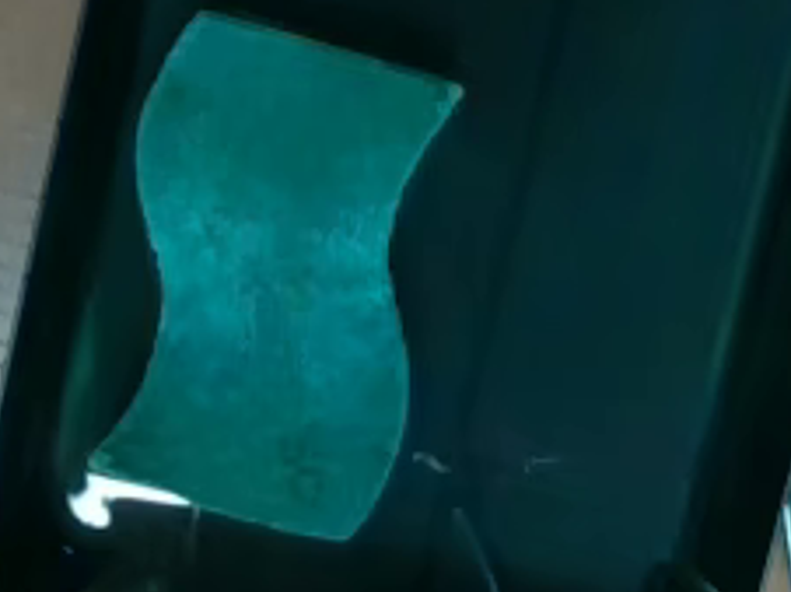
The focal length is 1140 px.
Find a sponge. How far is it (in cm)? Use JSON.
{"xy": [285, 317], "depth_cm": 27.1}
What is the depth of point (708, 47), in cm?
30.1
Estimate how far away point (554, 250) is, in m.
0.30
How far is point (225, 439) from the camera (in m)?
0.27
